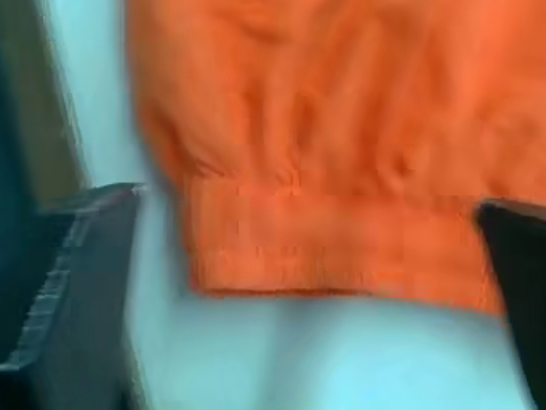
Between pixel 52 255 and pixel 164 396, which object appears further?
pixel 164 396

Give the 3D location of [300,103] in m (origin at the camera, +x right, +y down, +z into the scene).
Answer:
(0.006, -0.024, 0.148)

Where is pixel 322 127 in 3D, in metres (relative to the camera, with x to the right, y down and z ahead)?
(0.012, -0.018, 0.147)

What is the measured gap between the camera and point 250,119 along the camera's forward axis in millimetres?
144

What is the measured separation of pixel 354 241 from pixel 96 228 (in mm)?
79

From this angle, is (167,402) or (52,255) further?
(167,402)

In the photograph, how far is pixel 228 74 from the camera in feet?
0.469

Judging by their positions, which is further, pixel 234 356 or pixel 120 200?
pixel 234 356

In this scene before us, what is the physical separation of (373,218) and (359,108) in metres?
0.026

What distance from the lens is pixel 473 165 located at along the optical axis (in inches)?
6.02

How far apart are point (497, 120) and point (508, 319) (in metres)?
0.078

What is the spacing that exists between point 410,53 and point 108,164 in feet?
0.251

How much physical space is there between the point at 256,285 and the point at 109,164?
4.3cm

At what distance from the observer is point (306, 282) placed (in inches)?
5.61

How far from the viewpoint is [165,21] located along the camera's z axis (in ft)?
0.452

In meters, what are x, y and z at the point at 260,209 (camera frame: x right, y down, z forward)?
(-0.003, 0.001, 0.139)

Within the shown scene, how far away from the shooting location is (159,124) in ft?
0.462

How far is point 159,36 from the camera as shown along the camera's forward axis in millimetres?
138

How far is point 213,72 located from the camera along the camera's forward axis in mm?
138

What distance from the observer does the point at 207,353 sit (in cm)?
14.9

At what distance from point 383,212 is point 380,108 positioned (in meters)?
0.025
